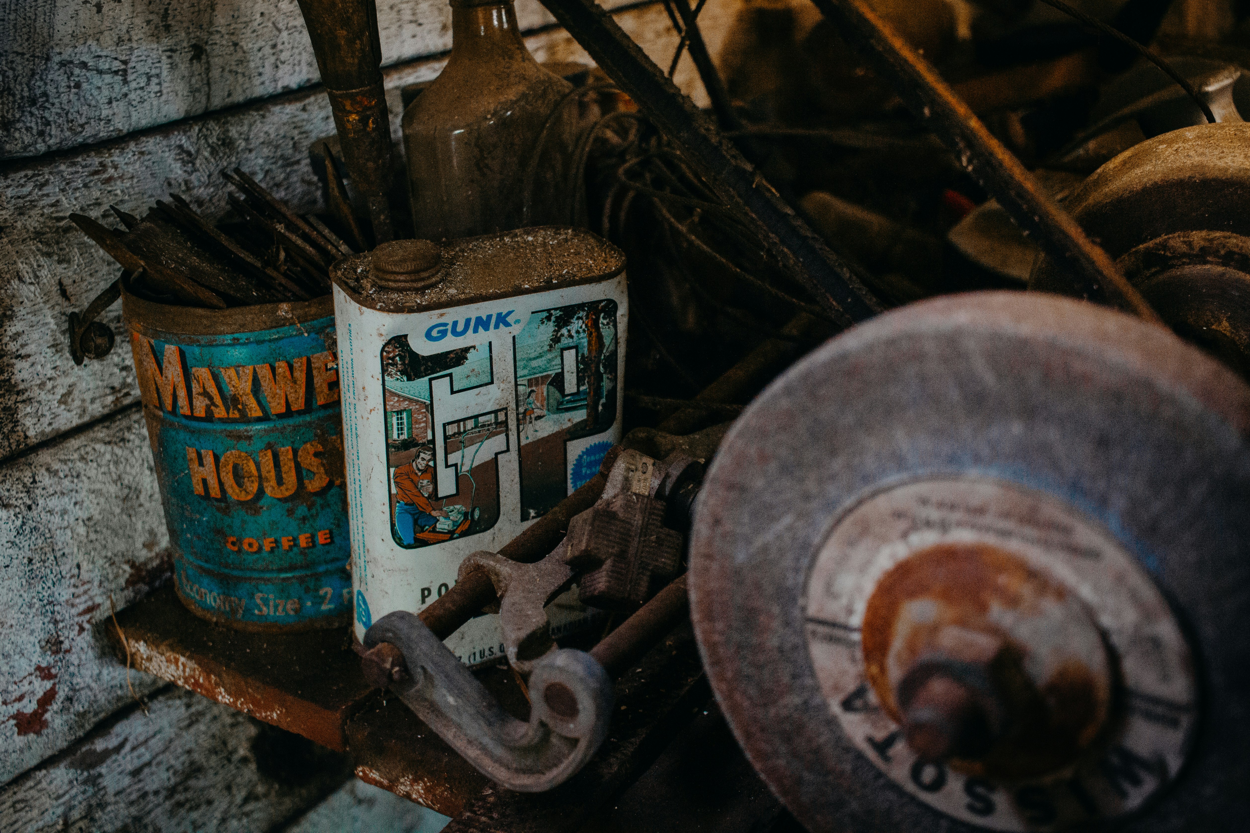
The metal tool handle at x=489, y=723 appears at a camera distance of 21.8 inches.
The surface at x=1174, y=206 appears at a camera distance of 24.3 inches.
Seen from the camera, the surface at x=971, y=599 lies at a depth of 17.7 inches.
